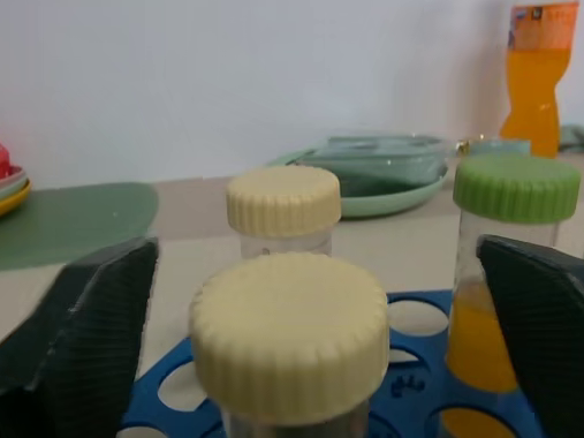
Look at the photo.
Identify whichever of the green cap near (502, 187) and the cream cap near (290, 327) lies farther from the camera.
green cap
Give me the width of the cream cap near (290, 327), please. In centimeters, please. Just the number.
3.2
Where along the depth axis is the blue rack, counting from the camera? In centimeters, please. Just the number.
15.4
